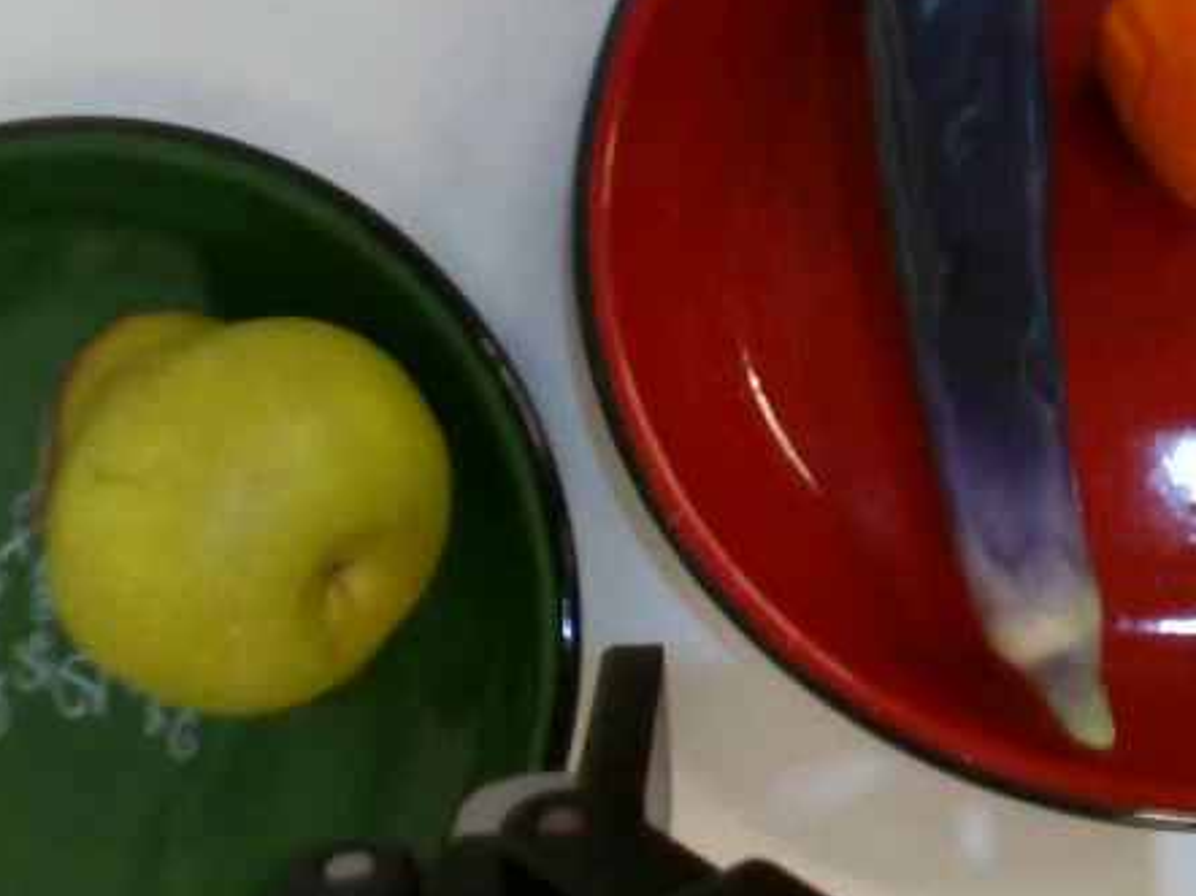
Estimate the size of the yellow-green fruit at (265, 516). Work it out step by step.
Real size ≈ 7.4 cm
Edges: (47, 507), (447, 524)
Size in the image = √((447 − 47)² + (524 − 507)²) = 400 px
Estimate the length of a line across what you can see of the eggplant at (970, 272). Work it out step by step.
Real size ≈ 2.9 cm
Edges: (899, 280), (1048, 265)
Size in the image = √((1048 − 899)² + (280 − 265)²) = 150 px
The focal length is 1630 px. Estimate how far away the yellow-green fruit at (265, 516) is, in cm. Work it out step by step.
Distance = focal length × real size ÷ size in the image = 1630 × 7.4 ÷ 400 = 30.2 cm
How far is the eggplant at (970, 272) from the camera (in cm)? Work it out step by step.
Distance = focal length × real size ÷ size in the image = 1630 × 2.9 ÷ 150 = 31.5 cm
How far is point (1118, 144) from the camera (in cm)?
36.3
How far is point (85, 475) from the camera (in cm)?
29.5
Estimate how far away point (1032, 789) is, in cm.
30.2
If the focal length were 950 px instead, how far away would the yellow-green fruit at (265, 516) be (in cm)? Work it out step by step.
Distance = focal length × real size ÷ size in the image = 950 × 7.4 ÷ 400 = 17.6 cm
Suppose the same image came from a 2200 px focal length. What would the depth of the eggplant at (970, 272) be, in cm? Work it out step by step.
Distance = focal length × real size ÷ size in the image = 2200 × 2.9 ÷ 150 = 42.5 cm
